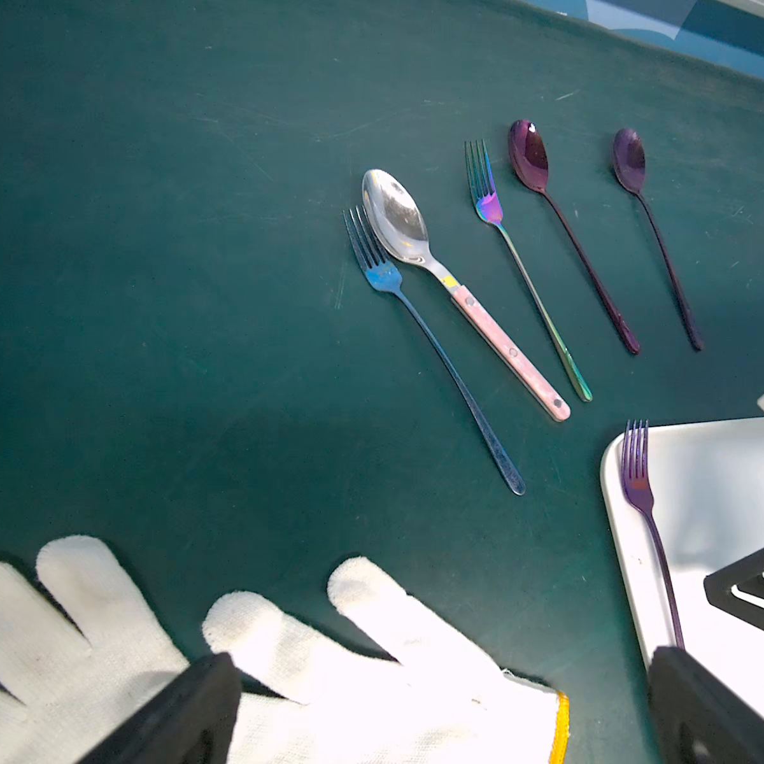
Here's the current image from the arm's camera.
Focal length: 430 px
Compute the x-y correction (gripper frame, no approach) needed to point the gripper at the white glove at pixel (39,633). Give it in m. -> left: 0.179 and down: 0.081
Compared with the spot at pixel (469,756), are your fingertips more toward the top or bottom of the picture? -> top
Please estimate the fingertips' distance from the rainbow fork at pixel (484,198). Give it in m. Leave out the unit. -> 0.320
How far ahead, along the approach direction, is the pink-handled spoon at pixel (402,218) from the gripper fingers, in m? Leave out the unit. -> 0.255
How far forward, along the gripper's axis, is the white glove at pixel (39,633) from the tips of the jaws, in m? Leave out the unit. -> 0.064
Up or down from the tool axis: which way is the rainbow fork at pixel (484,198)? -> up
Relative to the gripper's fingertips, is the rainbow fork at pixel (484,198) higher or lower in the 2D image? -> higher
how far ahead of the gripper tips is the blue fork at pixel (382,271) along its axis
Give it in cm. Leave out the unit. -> 23.9
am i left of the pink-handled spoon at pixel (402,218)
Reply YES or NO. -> NO
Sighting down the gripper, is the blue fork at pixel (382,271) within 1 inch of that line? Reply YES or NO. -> NO
